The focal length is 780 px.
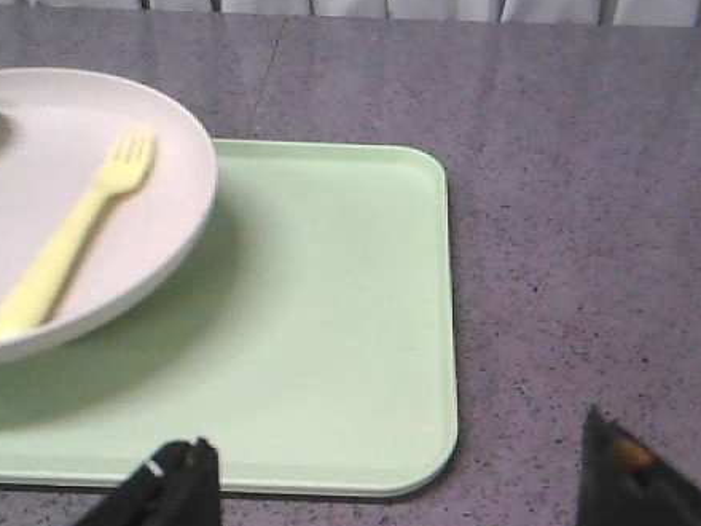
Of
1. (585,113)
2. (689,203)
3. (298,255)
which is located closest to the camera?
(298,255)

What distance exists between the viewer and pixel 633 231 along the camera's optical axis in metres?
0.465

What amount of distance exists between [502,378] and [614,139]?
0.246 metres

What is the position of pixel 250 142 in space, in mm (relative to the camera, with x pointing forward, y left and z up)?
(525, 66, 80)

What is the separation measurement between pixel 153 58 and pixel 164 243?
0.260 metres

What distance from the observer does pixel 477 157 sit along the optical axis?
0.529 meters

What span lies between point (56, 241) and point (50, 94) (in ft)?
0.411

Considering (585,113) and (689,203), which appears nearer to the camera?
(689,203)

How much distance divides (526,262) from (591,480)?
1.133 feet

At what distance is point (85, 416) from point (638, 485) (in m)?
0.314

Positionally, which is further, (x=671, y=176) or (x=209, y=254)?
(x=671, y=176)

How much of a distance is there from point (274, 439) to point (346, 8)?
46.9 cm

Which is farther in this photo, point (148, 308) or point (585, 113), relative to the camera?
point (585, 113)

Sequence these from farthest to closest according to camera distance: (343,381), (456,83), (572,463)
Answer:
(456,83) > (343,381) > (572,463)

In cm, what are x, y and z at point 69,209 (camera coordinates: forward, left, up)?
(47.3, 16.6, 3.1)

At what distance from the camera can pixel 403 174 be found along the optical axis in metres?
0.510

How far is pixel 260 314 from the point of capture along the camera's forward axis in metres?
0.410

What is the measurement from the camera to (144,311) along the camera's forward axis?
412 millimetres

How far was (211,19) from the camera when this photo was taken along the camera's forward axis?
2.292 ft

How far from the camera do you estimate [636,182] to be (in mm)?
505

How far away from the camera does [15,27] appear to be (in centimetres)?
68.4

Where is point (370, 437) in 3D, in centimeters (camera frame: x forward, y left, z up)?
(34.9, -0.9, -7.8)

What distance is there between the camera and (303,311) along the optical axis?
412 mm
